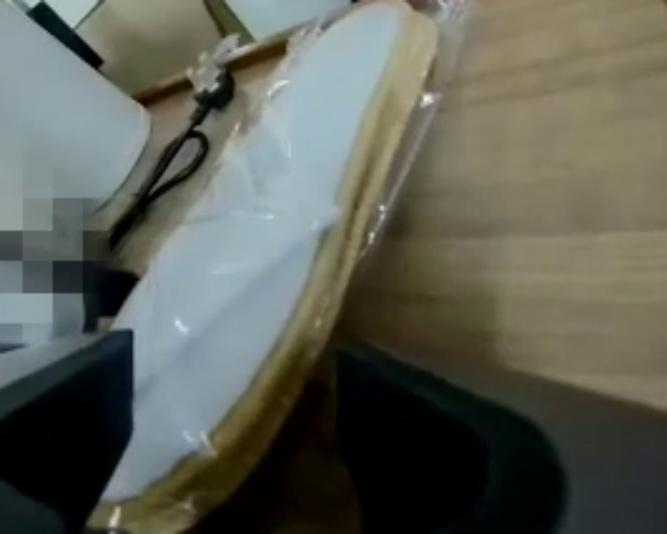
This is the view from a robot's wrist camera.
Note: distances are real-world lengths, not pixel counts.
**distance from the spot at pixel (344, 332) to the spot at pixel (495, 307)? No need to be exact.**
5 cm

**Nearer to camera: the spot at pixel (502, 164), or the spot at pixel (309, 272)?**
the spot at pixel (309, 272)

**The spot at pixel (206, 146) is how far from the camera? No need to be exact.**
25 cm

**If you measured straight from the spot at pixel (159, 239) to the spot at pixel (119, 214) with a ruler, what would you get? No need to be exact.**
9 cm

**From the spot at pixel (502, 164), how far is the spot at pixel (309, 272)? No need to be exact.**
8 cm

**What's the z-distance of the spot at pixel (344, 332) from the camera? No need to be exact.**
14 cm

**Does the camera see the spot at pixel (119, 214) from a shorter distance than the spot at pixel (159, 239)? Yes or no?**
no

